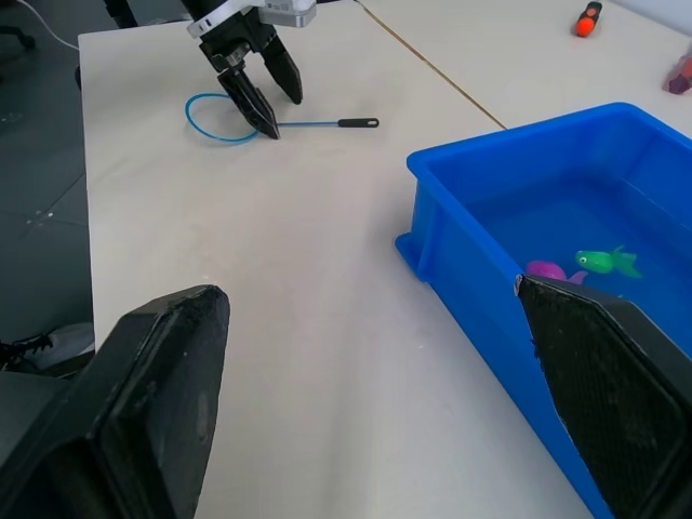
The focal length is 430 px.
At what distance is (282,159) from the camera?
386 mm

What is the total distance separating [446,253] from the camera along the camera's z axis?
25.1 cm

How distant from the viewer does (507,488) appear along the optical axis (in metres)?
0.215

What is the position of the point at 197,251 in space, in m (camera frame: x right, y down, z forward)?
(-0.112, -0.004, 0.317)

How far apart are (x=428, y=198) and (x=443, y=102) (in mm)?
249

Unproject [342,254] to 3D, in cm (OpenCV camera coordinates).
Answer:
(-0.3, -0.1, 31.6)

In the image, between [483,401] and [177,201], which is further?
[177,201]

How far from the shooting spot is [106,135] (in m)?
0.402

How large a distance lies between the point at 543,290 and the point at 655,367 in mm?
30

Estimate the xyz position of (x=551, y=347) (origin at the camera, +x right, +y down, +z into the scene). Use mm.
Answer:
(41, 18, 84)

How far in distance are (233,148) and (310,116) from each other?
0.087 metres

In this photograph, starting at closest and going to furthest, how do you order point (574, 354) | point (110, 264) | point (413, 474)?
point (574, 354) < point (413, 474) < point (110, 264)

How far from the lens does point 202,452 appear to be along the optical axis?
74mm

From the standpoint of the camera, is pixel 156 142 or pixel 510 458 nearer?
pixel 510 458

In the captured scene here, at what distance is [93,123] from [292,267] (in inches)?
10.86

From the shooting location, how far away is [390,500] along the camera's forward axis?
0.699ft

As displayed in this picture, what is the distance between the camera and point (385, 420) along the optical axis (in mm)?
239

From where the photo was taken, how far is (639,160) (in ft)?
1.008

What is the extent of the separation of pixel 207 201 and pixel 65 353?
72.6 cm

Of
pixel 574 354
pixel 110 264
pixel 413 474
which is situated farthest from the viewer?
pixel 110 264

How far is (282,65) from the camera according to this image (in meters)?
0.403

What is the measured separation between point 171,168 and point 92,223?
0.263ft

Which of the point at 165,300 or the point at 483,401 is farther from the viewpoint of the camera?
the point at 483,401
